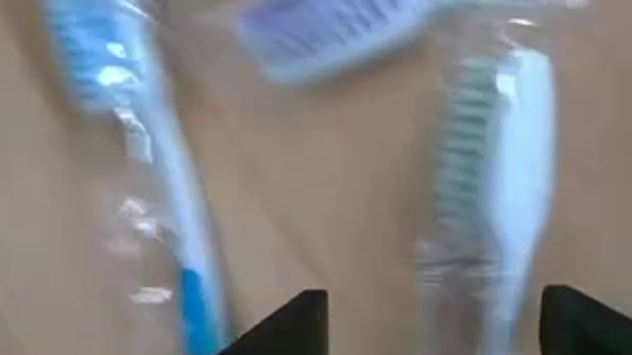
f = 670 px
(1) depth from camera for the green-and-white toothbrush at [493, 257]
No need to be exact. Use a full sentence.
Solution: The distance between the lens and the green-and-white toothbrush at [493, 257] is 0.11 metres.
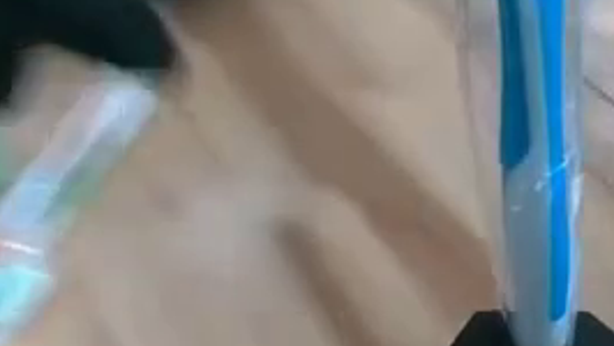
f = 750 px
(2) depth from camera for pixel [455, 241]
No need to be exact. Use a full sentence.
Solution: The distance between the lens and pixel [455, 241] is 0.37 metres.
